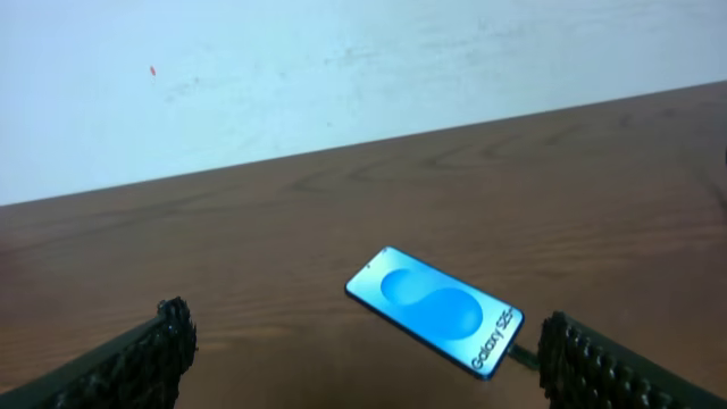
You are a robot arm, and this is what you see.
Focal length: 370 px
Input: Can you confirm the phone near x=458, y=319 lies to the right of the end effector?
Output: Yes.
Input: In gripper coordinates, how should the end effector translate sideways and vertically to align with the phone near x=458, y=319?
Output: Move the gripper 8.0 cm to the right and 15.9 cm down.
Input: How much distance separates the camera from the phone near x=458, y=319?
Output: Estimated at 32.1 cm.
